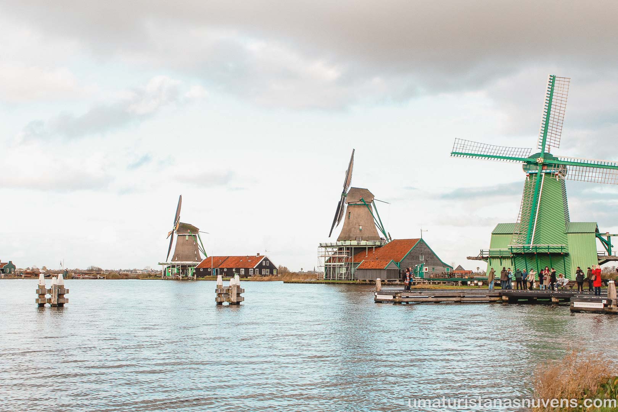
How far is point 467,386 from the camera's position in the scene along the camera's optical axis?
44.7 ft

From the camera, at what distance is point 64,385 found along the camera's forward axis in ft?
44.9

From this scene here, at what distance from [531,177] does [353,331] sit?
30844 mm

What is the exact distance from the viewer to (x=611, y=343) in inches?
736

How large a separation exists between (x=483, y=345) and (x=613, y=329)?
689 centimetres

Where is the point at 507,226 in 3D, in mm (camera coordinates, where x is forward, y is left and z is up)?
(52438, -17990, -1846)

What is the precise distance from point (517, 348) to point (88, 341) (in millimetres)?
14792

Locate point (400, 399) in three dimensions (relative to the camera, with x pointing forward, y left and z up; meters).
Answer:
(12.45, -1.96, -4.16)

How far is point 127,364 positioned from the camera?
53.5 feet

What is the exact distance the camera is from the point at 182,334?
23.1m

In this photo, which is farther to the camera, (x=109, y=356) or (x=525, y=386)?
(x=109, y=356)

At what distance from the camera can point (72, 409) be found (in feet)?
38.5

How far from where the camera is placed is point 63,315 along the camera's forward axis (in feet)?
104

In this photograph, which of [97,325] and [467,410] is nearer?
[467,410]

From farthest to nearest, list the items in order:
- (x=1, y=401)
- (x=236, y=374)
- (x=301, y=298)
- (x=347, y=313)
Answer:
1. (x=301, y=298)
2. (x=347, y=313)
3. (x=236, y=374)
4. (x=1, y=401)

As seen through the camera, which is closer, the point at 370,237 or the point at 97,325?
the point at 97,325

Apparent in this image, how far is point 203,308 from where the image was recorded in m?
37.3

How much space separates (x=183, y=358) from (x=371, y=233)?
206 ft

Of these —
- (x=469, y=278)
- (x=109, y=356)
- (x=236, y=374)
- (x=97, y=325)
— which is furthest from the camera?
(x=469, y=278)

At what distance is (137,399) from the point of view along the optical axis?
1242 cm

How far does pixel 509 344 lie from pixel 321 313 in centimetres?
1467

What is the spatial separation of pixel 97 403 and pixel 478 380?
28.9 feet

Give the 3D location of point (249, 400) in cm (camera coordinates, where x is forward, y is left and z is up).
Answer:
(1234, 127, -413)
